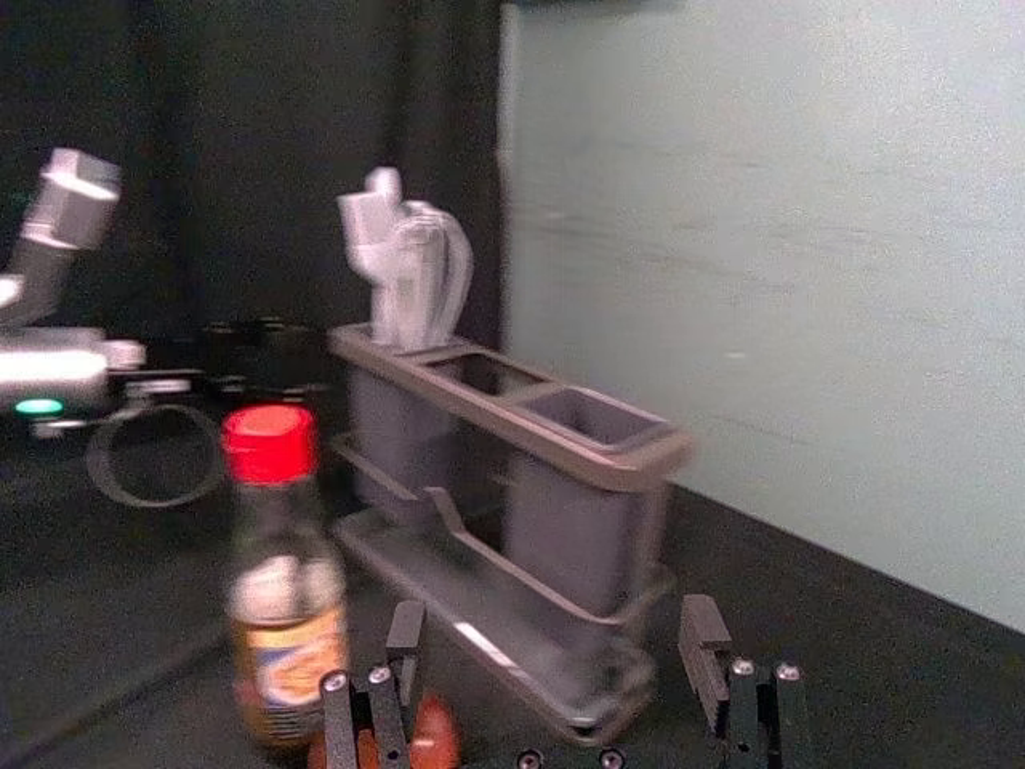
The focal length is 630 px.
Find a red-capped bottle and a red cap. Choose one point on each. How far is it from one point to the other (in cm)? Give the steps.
Red-capped bottle: at (285, 588), depth ~ 25.8 cm
Red cap: at (265, 439), depth ~ 24.0 cm
Offset across the image ~ 6.3 cm
Depth offset = 25.8 - 24.0 = 1.8 cm
Distance = sqrt(offset across the image**2 + depth offset**2) = sqrt(6.3**2 + 1.8**2) = 6.6 cm
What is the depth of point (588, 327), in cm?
98.1
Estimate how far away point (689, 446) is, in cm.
29.0
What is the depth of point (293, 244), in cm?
92.1
